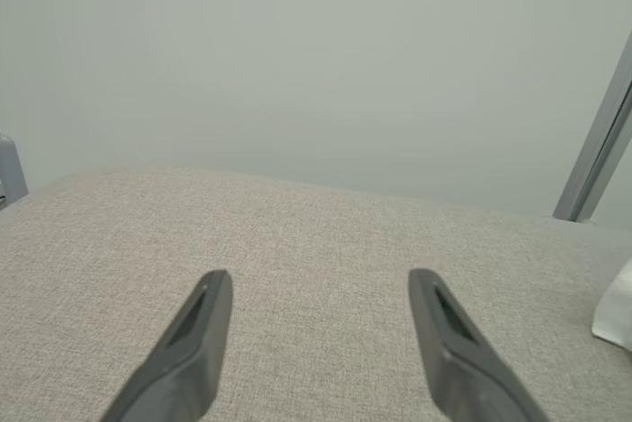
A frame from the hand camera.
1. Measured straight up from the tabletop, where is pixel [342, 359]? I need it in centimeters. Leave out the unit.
0.0
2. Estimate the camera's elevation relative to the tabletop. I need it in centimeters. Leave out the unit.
18.5
